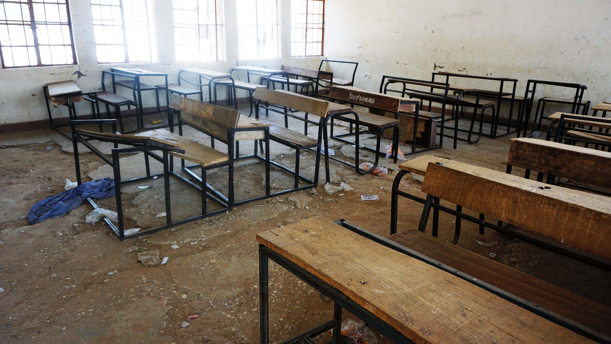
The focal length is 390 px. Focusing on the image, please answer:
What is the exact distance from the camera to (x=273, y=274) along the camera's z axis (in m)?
2.29

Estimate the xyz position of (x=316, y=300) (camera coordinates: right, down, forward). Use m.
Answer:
(0.06, 0.69, 2.07)

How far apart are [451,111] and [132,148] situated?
619 cm

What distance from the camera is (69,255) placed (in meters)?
2.44

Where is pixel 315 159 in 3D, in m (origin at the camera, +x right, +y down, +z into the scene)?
(0.11, -0.14, 4.38)

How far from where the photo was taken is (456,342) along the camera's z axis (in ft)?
2.75

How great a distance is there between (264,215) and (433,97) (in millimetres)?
3433

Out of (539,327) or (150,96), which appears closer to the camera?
(539,327)

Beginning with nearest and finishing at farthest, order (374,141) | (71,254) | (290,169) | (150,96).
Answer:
1. (71,254)
2. (290,169)
3. (374,141)
4. (150,96)

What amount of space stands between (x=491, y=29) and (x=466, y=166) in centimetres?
567

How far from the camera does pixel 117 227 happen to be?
280 centimetres

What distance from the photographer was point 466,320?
903mm

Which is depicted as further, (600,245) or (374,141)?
(374,141)

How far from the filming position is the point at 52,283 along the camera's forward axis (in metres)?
2.16

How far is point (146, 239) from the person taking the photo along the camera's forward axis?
2652 millimetres

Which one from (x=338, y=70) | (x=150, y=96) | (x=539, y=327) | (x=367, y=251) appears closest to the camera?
(x=539, y=327)

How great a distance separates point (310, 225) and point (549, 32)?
6.28m

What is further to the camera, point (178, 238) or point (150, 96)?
point (150, 96)

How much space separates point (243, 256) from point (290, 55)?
6.82 metres

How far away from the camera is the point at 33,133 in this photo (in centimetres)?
527

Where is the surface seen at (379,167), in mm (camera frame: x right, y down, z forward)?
(815, -50, 4285)

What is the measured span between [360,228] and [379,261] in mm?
251

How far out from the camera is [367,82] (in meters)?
8.74
